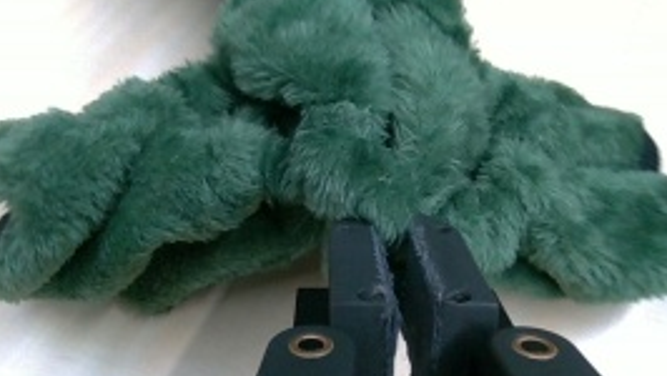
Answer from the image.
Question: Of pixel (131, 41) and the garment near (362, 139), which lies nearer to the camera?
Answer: the garment near (362, 139)

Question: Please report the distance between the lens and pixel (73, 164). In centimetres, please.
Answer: 10.1 cm

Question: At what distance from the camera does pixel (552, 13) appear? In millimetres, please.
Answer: 217 mm

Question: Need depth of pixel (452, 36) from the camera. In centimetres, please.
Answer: 15.3 cm

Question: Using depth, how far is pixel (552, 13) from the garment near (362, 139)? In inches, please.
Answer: 5.9 in

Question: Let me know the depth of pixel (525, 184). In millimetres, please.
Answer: 129 mm

